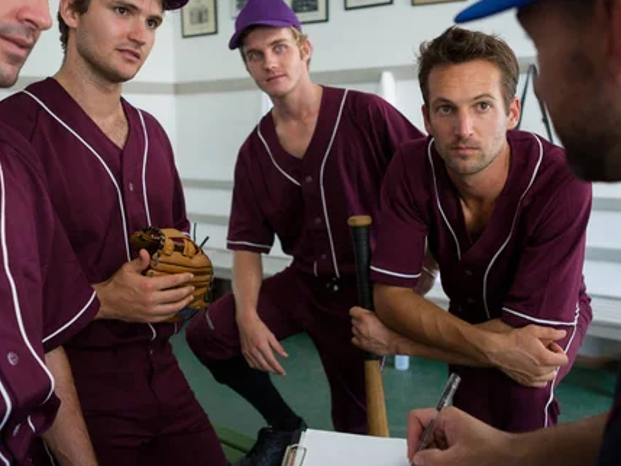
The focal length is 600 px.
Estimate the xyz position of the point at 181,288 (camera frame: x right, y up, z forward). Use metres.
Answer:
(-0.36, -0.16, 1.68)

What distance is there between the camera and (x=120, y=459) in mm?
1713

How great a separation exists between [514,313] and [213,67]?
12.4 ft

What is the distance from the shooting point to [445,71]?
1.74 meters

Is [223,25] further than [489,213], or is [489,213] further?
[223,25]

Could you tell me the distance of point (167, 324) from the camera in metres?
1.81

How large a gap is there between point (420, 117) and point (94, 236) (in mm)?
2822

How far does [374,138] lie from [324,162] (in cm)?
22

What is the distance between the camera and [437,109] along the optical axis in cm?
177

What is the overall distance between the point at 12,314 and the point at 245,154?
1.59m

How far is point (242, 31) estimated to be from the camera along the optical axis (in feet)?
8.04

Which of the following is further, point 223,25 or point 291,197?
point 223,25

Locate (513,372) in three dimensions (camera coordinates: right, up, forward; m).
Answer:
(0.56, -0.38, 1.69)

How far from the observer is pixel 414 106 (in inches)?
159

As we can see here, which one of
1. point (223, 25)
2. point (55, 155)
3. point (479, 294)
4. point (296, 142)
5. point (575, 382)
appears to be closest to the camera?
point (55, 155)

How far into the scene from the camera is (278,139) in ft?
8.22

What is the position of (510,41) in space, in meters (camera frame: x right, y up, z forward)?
(1.20, 1.15, 3.63)

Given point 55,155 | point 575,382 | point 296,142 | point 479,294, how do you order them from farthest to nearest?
1. point 575,382
2. point 296,142
3. point 479,294
4. point 55,155

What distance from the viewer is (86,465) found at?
1398mm

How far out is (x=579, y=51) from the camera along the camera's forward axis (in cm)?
63

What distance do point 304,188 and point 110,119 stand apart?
2.93 feet

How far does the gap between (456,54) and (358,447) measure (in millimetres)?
1131

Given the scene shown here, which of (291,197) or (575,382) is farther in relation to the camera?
(575,382)
